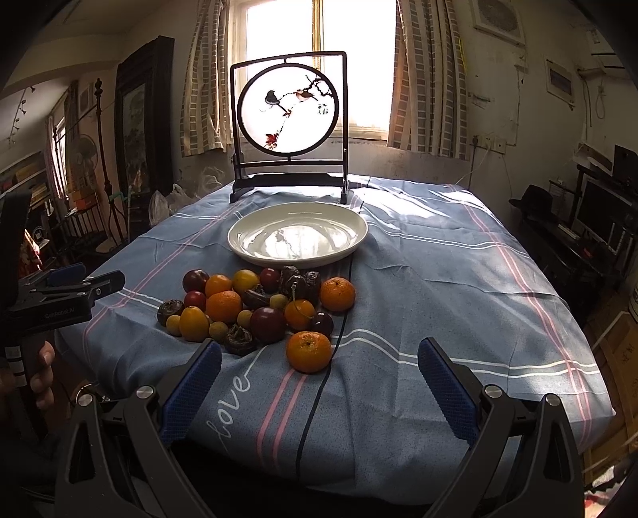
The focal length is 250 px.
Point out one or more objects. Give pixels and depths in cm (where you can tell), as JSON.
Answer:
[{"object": "thin dark cable", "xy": [319, 391]}, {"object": "blue tablecloth", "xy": [439, 279], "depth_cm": 34.9}]

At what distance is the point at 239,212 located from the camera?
571 millimetres

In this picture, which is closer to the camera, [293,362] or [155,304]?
[293,362]

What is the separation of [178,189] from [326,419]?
156.1 centimetres

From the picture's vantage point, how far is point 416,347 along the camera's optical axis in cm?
24.6

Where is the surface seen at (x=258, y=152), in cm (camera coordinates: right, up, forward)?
(-39.1, 75.0, 138.3)

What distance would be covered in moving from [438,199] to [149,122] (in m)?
1.83

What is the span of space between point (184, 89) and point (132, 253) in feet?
4.02

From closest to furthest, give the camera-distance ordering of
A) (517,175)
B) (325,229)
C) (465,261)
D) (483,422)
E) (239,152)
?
(483,422) → (465,261) → (325,229) → (239,152) → (517,175)

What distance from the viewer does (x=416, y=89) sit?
2.818 feet

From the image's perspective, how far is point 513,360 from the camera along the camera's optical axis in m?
0.21

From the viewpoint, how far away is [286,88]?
0.56 m

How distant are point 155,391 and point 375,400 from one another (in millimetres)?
171

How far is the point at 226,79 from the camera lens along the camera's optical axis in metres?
1.12

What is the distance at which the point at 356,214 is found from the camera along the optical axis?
19.00 inches

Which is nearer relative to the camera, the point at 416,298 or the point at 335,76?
the point at 416,298

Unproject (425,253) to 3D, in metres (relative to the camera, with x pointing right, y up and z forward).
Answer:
(0.192, 0.034, 0.420)

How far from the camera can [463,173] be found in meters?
1.15
